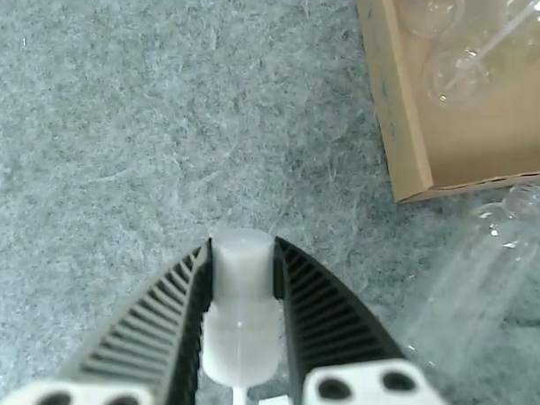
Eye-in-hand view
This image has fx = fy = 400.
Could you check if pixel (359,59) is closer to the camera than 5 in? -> no
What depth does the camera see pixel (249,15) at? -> The range from the camera to pixel (249,15) is 9.8 in.
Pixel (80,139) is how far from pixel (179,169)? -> Straight-line distance, pixel (179,169) to pixel (80,139): 2.6 in.
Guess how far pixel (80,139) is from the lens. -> In camera coordinates, pixel (80,139) has a depth of 9.8 in.
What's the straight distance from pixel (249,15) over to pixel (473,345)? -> As the crow flies, pixel (249,15) to pixel (473,345) is 9.1 in.
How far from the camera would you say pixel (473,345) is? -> The camera sees pixel (473,345) at a depth of 8.7 in.
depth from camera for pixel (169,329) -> The camera sees pixel (169,329) at a depth of 3.7 in.
